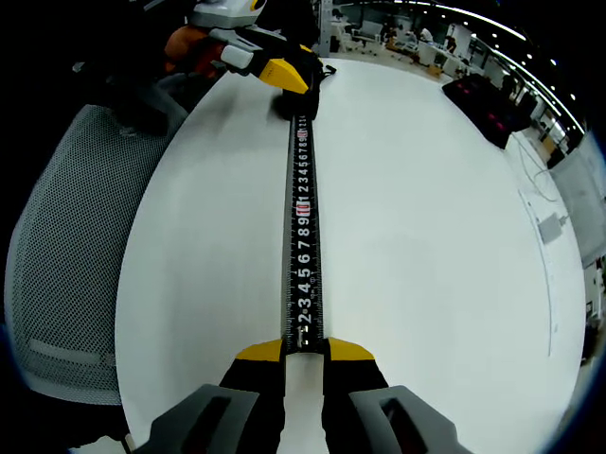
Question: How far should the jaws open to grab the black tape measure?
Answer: 23 mm

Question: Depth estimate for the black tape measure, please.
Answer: 110 mm

